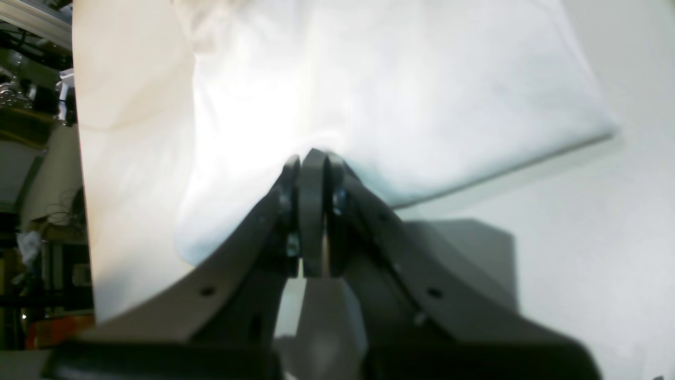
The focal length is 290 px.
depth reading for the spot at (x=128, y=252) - 9 in.
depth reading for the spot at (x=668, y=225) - 3 in.
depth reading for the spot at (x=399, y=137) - 5 in.
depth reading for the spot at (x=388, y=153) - 5 in.
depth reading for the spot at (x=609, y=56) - 4 in.
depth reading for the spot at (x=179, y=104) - 9 in.
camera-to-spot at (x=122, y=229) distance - 10 in.
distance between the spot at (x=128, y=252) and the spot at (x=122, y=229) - 1 in.
